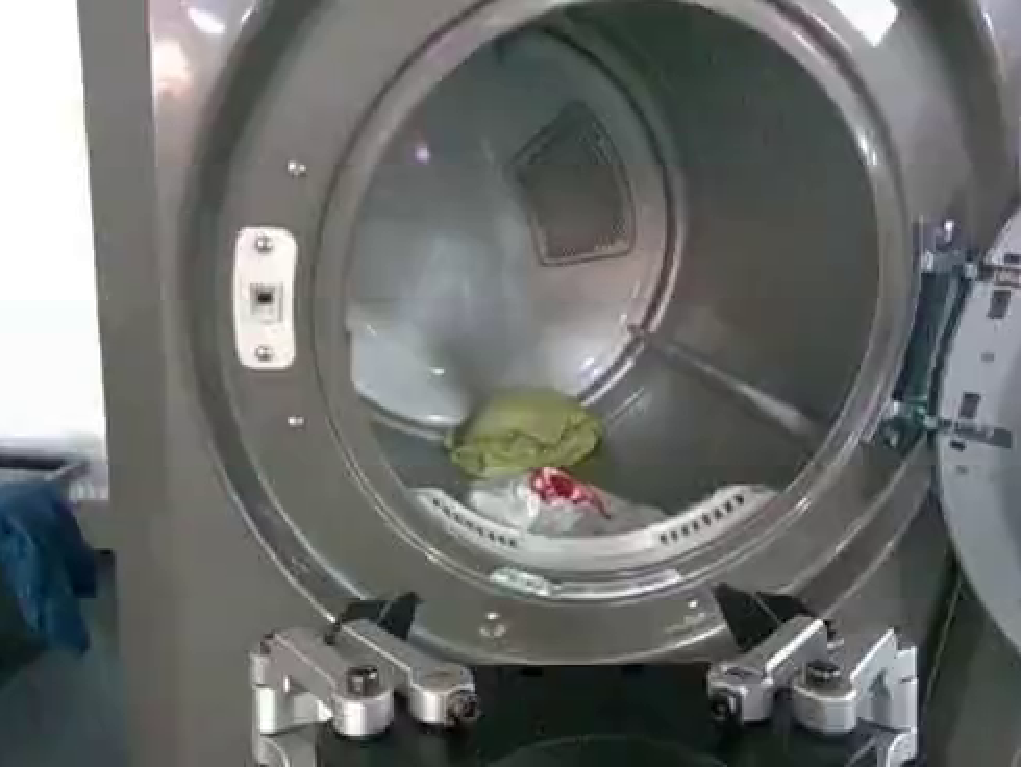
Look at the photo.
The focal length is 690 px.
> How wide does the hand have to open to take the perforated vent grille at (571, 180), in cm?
About 2.1 cm.
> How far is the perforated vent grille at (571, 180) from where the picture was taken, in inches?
Around 5.3 in.
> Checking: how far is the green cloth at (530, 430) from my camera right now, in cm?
That's 12.5 cm.
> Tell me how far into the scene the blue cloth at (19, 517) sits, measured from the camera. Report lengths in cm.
9.6 cm from the camera.
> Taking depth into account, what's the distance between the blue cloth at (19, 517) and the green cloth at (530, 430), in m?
0.078 m or so.
